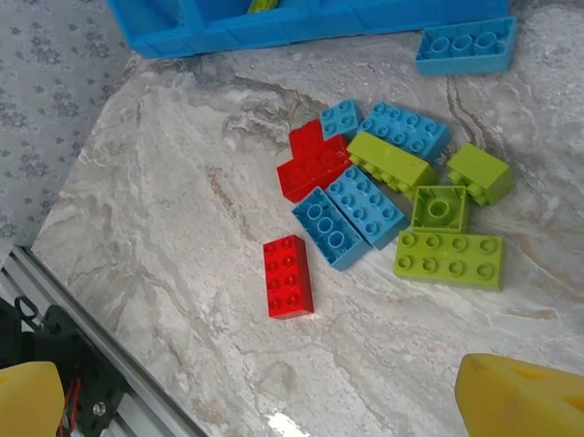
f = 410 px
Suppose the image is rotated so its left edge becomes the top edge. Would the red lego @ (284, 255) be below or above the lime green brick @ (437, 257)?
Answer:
Above.
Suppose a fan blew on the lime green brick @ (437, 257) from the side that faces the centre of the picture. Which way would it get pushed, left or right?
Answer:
Right.
